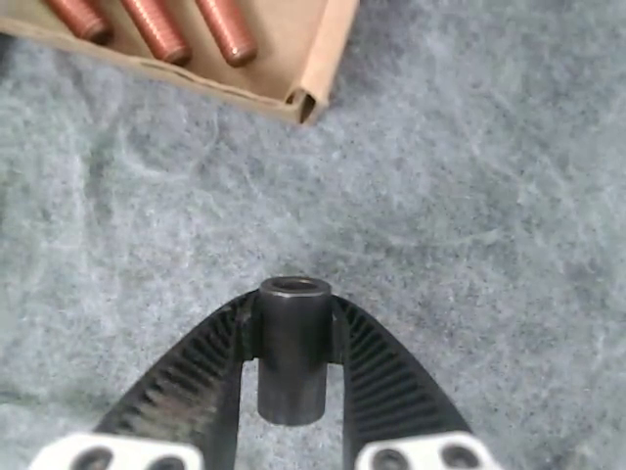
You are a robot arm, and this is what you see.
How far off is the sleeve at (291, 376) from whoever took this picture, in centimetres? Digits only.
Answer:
10.9
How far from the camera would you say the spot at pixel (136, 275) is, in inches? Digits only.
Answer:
4.9
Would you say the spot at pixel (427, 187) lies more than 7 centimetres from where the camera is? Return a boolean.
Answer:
True
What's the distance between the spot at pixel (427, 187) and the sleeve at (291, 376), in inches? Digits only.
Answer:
2.6
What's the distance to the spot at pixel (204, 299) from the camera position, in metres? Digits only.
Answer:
0.126
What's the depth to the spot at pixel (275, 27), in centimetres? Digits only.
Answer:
12.6
